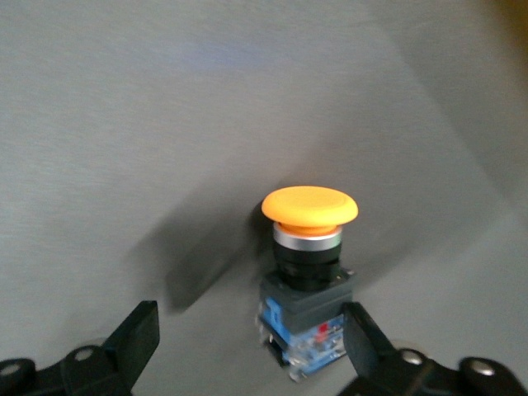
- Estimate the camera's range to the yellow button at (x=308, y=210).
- ~12 cm
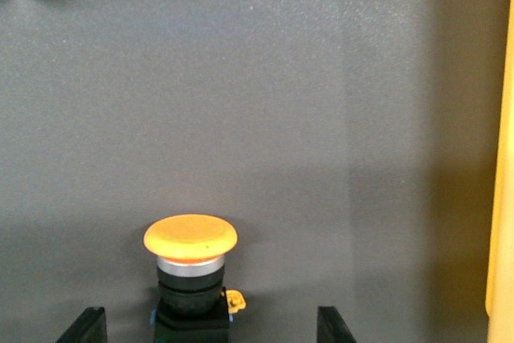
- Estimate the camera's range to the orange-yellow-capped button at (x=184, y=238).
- ~15 cm
